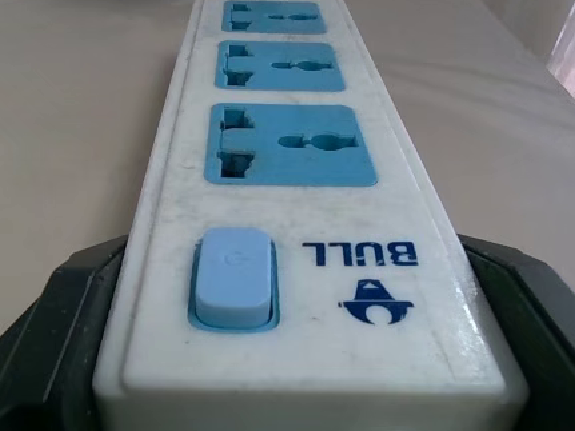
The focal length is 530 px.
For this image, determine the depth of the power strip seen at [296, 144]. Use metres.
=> 0.11 metres
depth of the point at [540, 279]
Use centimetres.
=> 8 centimetres
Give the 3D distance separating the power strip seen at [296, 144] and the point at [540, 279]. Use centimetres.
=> 6 centimetres
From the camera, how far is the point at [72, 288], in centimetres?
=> 7 centimetres
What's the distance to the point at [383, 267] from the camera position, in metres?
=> 0.08 metres
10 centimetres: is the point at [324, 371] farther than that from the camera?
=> no
